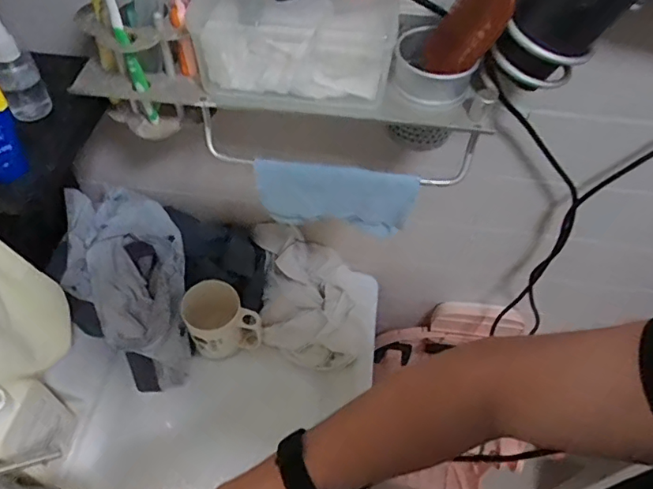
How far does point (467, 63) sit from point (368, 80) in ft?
0.302

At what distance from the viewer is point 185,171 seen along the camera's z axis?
0.711 metres

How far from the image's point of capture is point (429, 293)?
0.837 meters

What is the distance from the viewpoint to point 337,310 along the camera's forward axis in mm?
726

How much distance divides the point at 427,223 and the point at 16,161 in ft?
1.682

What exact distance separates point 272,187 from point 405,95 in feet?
0.517

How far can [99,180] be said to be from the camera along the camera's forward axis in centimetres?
72.7

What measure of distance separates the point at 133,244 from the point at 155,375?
19.0 centimetres

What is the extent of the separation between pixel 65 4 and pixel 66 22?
0.061 feet

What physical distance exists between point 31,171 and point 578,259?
2.477 ft

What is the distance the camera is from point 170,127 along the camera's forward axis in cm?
51.1

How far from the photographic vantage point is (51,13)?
0.509m

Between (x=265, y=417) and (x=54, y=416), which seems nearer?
(x=54, y=416)

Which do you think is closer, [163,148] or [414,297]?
[163,148]

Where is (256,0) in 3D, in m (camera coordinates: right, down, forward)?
(-0.066, -0.230, 0.471)

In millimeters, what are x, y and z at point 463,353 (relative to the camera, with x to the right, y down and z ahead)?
(100, 80, 373)

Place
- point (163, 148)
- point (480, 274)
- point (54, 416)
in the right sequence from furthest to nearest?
point (480, 274), point (163, 148), point (54, 416)

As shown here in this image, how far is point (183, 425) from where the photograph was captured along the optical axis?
0.786 meters

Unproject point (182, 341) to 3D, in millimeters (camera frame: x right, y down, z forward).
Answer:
(-208, 141, 720)

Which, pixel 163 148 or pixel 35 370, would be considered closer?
pixel 35 370

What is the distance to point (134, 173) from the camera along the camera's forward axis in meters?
0.722

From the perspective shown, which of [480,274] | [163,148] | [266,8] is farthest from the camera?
[480,274]

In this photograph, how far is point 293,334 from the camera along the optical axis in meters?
0.728
